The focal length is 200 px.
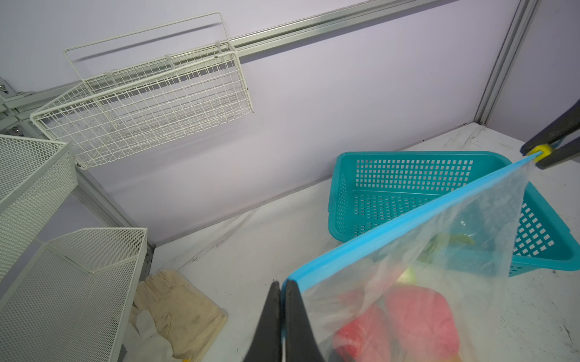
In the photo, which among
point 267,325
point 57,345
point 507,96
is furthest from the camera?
point 507,96

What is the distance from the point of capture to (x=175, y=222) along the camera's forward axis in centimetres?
59.8

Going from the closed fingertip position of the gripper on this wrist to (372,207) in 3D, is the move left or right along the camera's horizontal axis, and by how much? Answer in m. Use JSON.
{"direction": "right", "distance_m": 0.231}

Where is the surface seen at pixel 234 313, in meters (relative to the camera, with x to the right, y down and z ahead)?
(-0.102, 0.257, 0.413)

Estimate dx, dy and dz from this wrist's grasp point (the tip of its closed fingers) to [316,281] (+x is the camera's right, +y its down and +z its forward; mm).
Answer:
(16, -3, 6)

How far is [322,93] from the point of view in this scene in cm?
52.0

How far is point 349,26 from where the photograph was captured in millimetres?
431

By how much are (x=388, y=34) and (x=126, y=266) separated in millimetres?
735

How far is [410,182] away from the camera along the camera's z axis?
52.7 centimetres

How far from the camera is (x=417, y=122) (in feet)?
2.184

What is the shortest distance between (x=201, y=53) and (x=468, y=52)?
725 millimetres

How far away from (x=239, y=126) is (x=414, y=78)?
1.654ft

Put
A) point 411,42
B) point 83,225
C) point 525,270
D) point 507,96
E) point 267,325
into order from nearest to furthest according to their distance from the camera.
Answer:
point 267,325 → point 525,270 → point 83,225 → point 411,42 → point 507,96

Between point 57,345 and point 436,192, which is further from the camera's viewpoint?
point 436,192

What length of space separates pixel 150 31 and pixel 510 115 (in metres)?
1.010

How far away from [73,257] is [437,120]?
0.994m

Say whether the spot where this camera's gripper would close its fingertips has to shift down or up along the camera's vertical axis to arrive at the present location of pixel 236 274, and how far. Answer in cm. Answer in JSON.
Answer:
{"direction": "down", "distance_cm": 15.9}

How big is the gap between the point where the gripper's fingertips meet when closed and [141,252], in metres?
0.343

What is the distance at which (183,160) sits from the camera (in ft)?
1.677

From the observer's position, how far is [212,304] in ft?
1.417

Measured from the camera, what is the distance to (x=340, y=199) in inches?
18.41

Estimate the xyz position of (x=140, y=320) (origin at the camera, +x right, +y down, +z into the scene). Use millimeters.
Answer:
(-302, 278, 426)

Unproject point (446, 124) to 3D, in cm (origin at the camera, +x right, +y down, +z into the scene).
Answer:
(56.6, -17.5, 71.3)

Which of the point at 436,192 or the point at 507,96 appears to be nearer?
the point at 436,192

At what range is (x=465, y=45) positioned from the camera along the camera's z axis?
22.39 inches

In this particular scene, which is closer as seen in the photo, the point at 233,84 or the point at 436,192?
the point at 233,84

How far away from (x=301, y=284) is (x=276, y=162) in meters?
0.504
